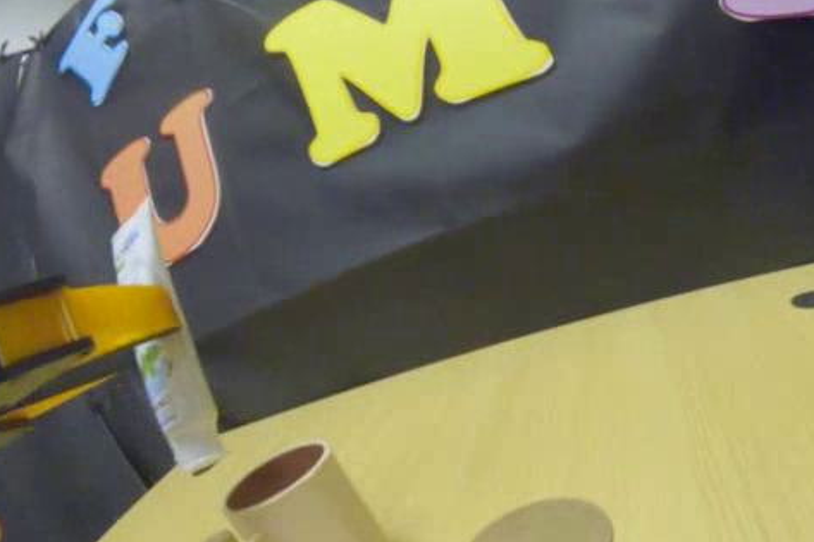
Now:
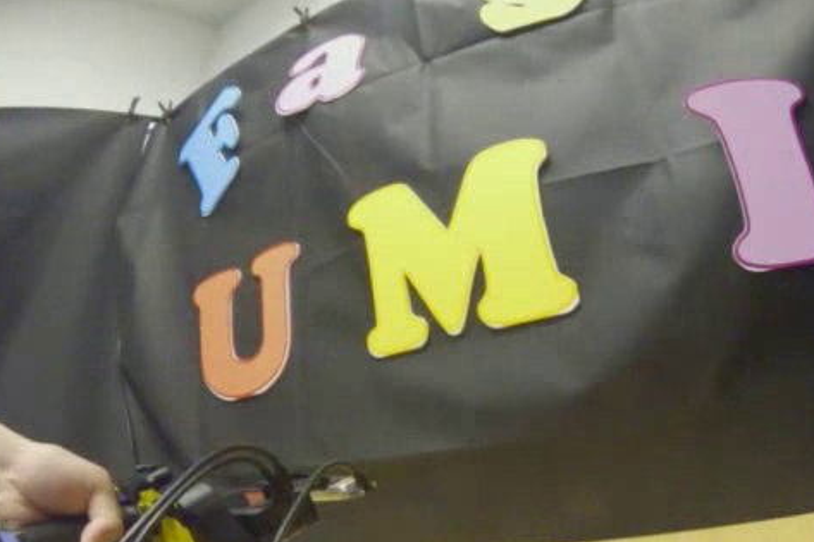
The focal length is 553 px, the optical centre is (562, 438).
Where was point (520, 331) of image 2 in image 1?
[488, 100]
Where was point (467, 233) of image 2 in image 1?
[409, 22]
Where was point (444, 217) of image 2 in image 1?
[380, 15]
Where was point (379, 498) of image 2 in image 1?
[351, 308]
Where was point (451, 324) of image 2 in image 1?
[406, 110]
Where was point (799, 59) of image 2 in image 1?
out of view
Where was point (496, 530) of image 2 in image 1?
[498, 323]
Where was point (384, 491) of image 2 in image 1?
[352, 301]
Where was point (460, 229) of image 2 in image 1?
[400, 21]
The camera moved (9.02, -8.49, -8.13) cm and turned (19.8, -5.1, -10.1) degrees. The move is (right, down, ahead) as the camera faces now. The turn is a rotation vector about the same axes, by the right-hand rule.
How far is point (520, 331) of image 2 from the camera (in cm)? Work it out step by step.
In image 1: (488, 100)
Lens distortion: too large to triangulate
Depth ~ 76.6 cm
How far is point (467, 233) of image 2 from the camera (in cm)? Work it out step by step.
In image 1: (409, 22)
Lens distortion: too large to triangulate
Depth ~ 77.7 cm
